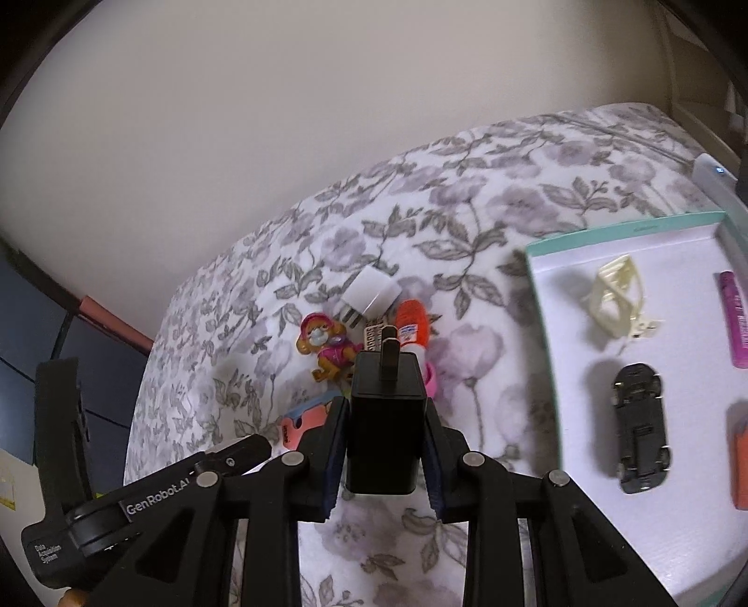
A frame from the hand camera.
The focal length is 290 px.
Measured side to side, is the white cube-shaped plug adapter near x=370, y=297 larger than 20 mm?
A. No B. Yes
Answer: B.
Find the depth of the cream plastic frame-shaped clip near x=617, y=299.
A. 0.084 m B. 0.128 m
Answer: B.
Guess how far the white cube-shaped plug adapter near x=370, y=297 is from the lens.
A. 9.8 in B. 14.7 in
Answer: A.
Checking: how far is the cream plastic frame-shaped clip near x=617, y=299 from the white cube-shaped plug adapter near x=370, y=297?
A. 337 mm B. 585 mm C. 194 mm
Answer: C.
